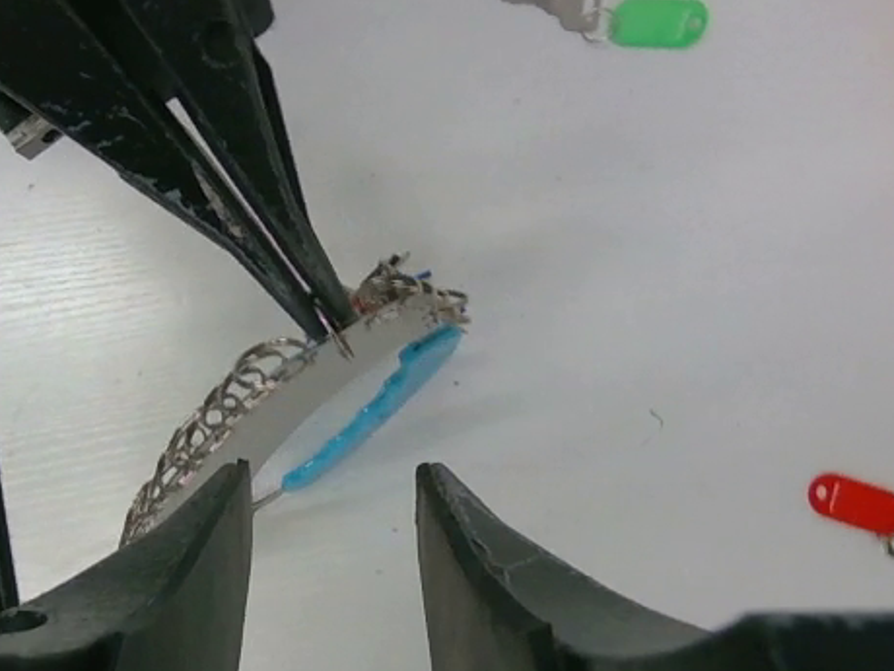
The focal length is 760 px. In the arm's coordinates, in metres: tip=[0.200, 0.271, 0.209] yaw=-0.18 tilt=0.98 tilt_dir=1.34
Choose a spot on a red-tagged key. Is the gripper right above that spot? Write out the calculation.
Red-tagged key: at (846, 500)
Spot straight below the gripper: (302, 465)
Error right in the picture ≈ 0.259 m
Error up in the picture ≈ -0.018 m
Picture right, in the arm's axes = (cos(yaw), sin(yaw)) = (cos(-0.18), sin(-0.18)) = (0.984, -0.179)
Picture up, in the arm's axes = (-sin(yaw), cos(yaw)) = (0.179, 0.984)
Move = error right × picture right + error up × picture up = 0.259 × (0.984, -0.179) + (-0.018) × (0.179, 0.984) = (0.252, -0.064) m
Goal = tip + move = (0.200, 0.271) + (0.252, -0.064) = (0.452, 0.207) m
Distance to move = √(0.252² + (-0.064)²) = 0.260 m
Lined up (within 0.02 m)? 0.260 ≥ 0.02, so no
